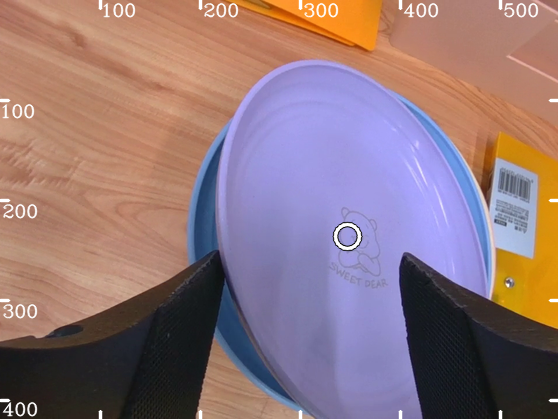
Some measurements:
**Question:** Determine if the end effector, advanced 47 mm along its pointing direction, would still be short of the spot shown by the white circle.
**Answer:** No

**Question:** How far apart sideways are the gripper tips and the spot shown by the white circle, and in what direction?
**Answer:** Right by 17 mm

